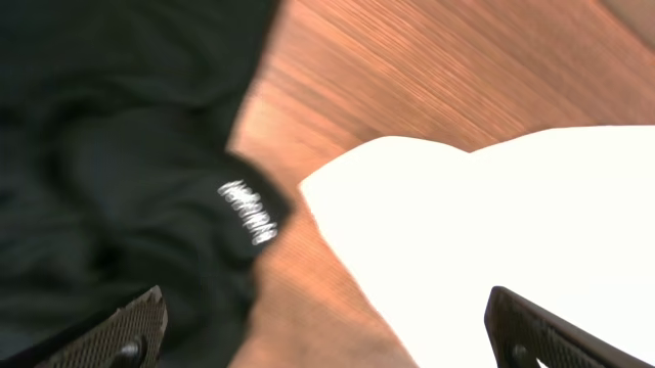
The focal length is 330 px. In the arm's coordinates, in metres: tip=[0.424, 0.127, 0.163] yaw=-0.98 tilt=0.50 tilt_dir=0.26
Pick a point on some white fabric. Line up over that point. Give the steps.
White fabric: pixel (435, 214)
Going straight down, the gripper lands at: (289, 229)
Error right in the picture ~ 0.128 m
Error up in the picture ~ 0.012 m
Picture right, in the arm's axes = (cos(yaw), sin(yaw)) = (cos(-0.98), sin(-0.98)) = (0.557, -0.830)
Picture up, in the arm's axes = (-sin(yaw), cos(yaw)) = (0.830, 0.557)
Move = error right * picture right + error up * picture up = 0.128 * (0.557, -0.830) + 0.012 * (0.830, 0.557) = (0.081, -0.100) m
New position = tip + move = (0.424, 0.127) + (0.081, -0.100) = (0.505, 0.027) m
Length of the move = sqrt(0.081**2 + (-0.100)**2) = 0.129 m
Lined up before moving (within 0.02 m)? 0.129 >= 0.02, so no
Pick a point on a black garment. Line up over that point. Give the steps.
Black garment: pixel (126, 72)
Going straight down, the gripper lands at: (289, 229)
Error right in the picture ~ -0.116 m
Error up in the picture ~ 0.114 m
Picture right, in the arm's axes = (cos(yaw), sin(yaw)) = (cos(-0.98), sin(-0.98)) = (0.557, -0.830)
Picture up, in the arm's axes = (-sin(yaw), cos(yaw)) = (0.830, 0.557)
Move = error right * picture right + error up * picture up = -0.116 * (0.557, -0.830) + 0.114 * (0.830, 0.557) = (0.030, 0.160) m
New position = tip + move = (0.424, 0.127) + (0.030, 0.160) = (0.454, 0.287) m
Length of the move = sqrt(0.030**2 + 0.160**2) = 0.163 m
Lined up before moving (within 0.02 m)? 0.163 >= 0.02, so no
